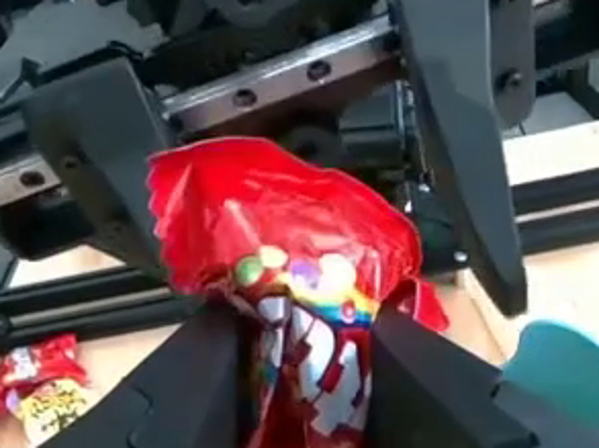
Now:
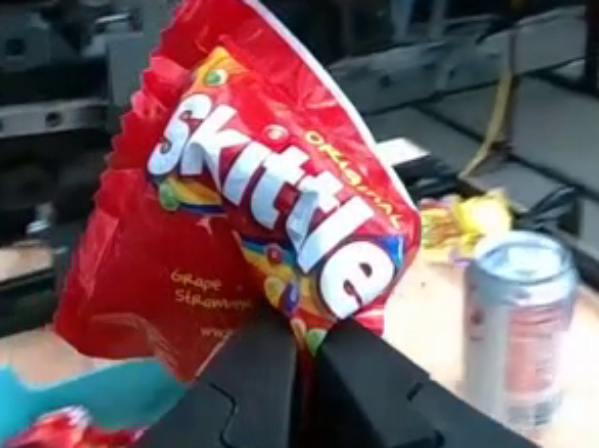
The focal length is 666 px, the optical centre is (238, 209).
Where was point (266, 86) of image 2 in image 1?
moved
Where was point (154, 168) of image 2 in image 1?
moved
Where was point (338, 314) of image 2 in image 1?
moved
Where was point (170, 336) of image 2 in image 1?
moved
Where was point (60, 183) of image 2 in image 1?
moved
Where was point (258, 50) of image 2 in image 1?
moved
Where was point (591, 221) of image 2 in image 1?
out of view
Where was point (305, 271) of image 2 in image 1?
moved
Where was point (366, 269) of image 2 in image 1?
moved
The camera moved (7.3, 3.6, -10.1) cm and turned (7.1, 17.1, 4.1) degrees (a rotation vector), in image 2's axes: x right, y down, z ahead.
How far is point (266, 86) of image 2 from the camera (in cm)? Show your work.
Same point in image 1: it moved, so can't triangulate
Depth ≈ 10.4 cm
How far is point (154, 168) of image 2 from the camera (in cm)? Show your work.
Same point in image 1: it moved, so can't triangulate
Depth ≈ 10.8 cm
